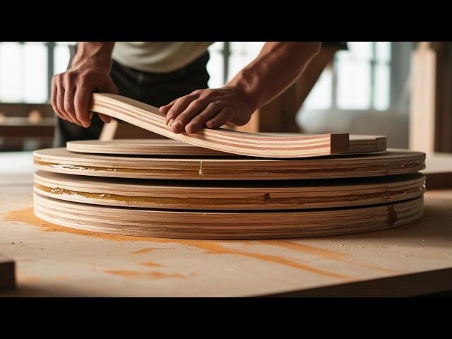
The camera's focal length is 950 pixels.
(1) How distant is the stack of round plywood disc @ (223, 191) from the top wooden disc @ (231, 164), in m?
Solution: about 0.05 m
(2) How distant is the dark trousers @ (140, 92) from the round wooden disc @ (229, 191), in m?
Solution: about 1.20 m
(3) How distant is the spot at (66, 108) from the spot at (130, 80), in m?
Solution: about 0.81 m
